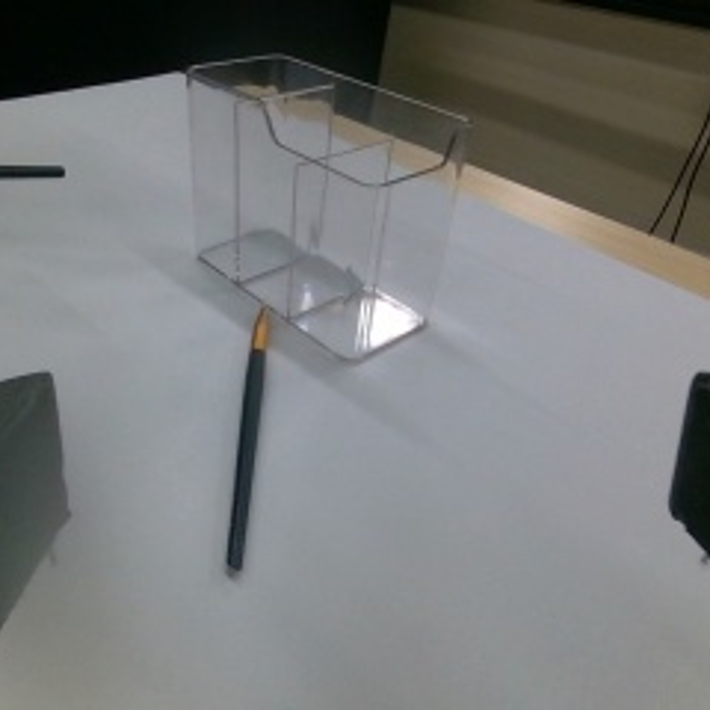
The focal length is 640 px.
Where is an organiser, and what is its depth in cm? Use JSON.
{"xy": [309, 258], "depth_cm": 27.9}
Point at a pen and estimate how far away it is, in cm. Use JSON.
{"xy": [252, 391], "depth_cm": 26.0}
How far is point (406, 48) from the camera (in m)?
1.63
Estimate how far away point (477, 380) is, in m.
0.28
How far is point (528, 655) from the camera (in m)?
0.18
